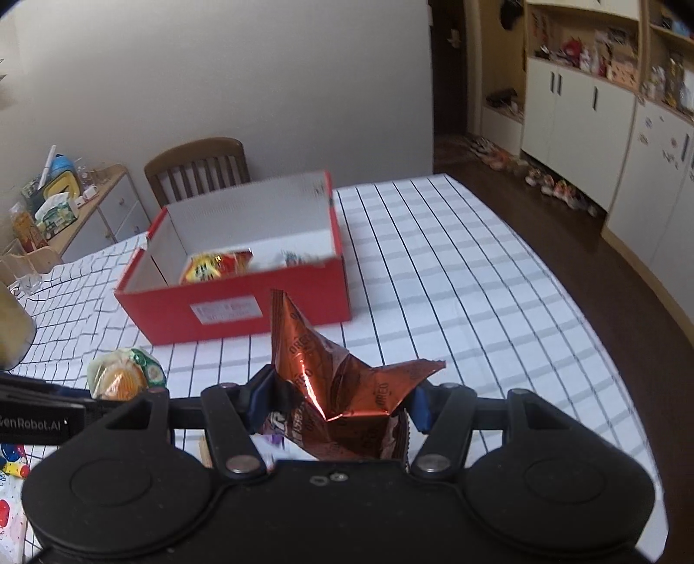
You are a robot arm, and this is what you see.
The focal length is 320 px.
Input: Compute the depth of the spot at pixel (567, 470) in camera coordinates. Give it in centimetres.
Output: I'd say 4.6 centimetres.
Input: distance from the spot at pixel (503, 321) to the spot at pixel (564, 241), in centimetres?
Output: Somewhere around 167.4 centimetres.
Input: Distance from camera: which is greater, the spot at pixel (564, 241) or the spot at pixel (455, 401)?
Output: That's the spot at pixel (564, 241).
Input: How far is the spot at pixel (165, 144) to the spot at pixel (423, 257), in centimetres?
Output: Looks like 109.3 centimetres.
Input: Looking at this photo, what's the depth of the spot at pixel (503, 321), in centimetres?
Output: The camera is 35.4 centimetres from the spot at pixel (503, 321).
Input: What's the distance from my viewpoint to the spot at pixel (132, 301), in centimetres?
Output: About 31.9 centimetres from the camera.
